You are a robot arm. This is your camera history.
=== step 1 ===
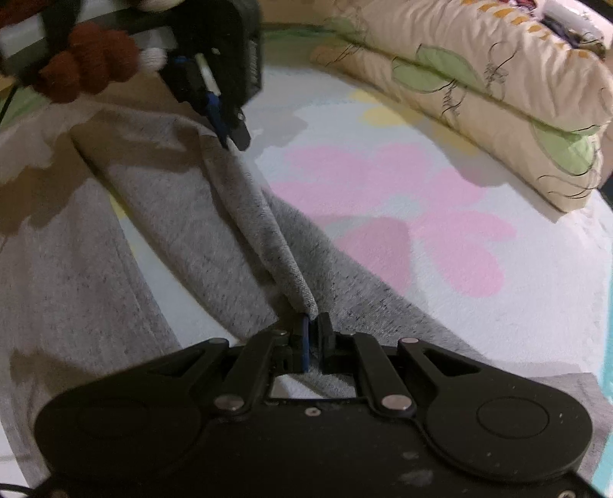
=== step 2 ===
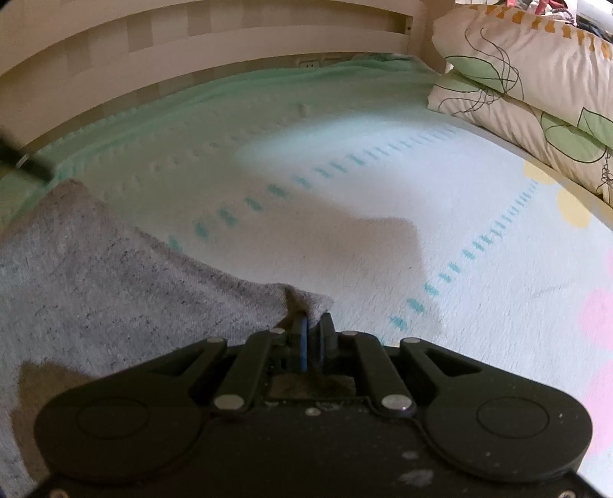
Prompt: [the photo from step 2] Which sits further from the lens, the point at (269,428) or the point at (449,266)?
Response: My answer is the point at (449,266).

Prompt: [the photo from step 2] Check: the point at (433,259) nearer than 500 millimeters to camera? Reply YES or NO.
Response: YES

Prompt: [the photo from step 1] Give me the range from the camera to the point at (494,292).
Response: 220 millimeters, roughly.

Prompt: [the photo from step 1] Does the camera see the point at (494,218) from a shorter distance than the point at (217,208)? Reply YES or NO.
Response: NO

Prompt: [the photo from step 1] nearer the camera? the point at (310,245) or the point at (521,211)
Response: Closer: the point at (310,245)

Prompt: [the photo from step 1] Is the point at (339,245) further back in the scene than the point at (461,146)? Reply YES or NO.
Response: NO

